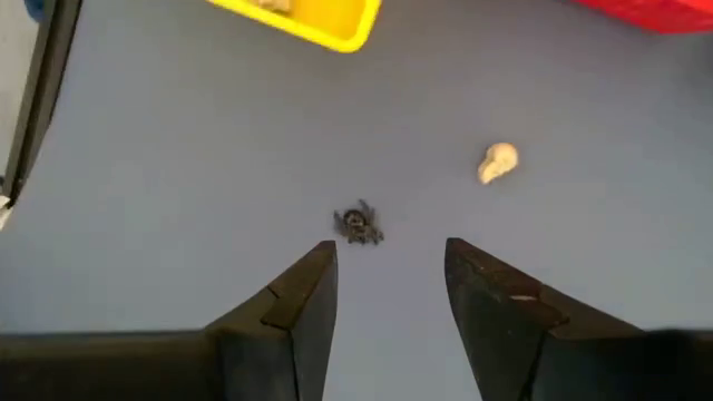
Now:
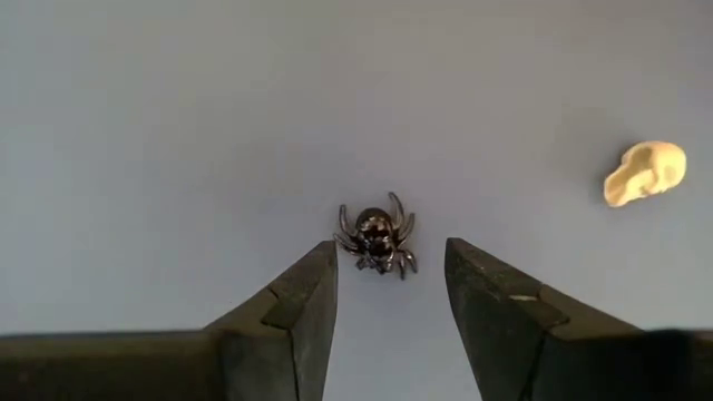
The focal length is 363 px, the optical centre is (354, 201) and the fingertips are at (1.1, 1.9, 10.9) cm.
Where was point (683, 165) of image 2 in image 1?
[514, 155]
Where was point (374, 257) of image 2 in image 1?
[356, 234]
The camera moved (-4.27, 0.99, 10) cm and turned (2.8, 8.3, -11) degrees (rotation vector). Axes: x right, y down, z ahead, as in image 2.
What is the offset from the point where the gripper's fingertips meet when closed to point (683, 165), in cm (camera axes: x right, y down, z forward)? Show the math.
In image 1: (514, 155)
Lens distortion: small
Without the rotation = (514, 155) rotated by (-2.8, -8.3, 11) degrees = (458, 199)
Shift in x = 458 - 683 = -225 px
Pixels from centre = 458 - 354 = 104 px
Depth = (focal length * move right - pixels from centre * move ahead) / shift = (363 * (-4.27) - 104 * 10) / (-225) = (-1550.01 - 1040) / (-225) = -2590.01 / (-225) = 11.5 cm
Right of the camera ~ 10.6 cm
Down from the camera ~ -1.2 cm
From the fingertips = (right, down, depth) - fingertips = (10.6, -1.2, 11.5) - (1.1, 1.9, 10.9) = (9.5, -3.1, 0.6) cm
Between the fingers? no
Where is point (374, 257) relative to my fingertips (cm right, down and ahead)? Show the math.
In image 1: (356, 234)
Lens distortion: small
Without the rotation = (356, 234) rotated by (-2.8, -8.3, 11) degrees = (295, 247)
Shift in x = 295 - 374 = -79 px
Pixels from centre = 295 - 354 = -59 px
Depth = (focal length * move right - pixels from centre * move ahead) / shift = (363 * (-4.27) - (-59) * 10) / (-79) = (-1550.01 - (-590)) / (-79) = -960.01 / (-79) = 12.2 cm
Right of the camera = (x - centre x) * depth / focal length = (374 - 354) * 12.2 / 363 = 0.7 cm
Down from the camera = (y - centre y) * depth / focal length = (257 - 201) * 12.2 / 363 = 1.9 cm
From the fingertips = (right, down, depth) - fingertips = (0.7, 1.9, 12.2) - (1.1, 1.9, 10.9) = (-0.4, 0.0, 1.3) cm
Between the fingers? maybe
